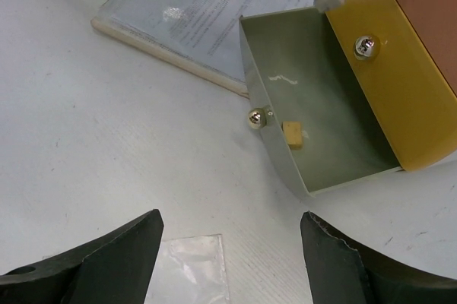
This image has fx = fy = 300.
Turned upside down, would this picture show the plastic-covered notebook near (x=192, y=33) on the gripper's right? yes
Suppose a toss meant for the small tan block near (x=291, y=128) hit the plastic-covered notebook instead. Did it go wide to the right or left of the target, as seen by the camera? left
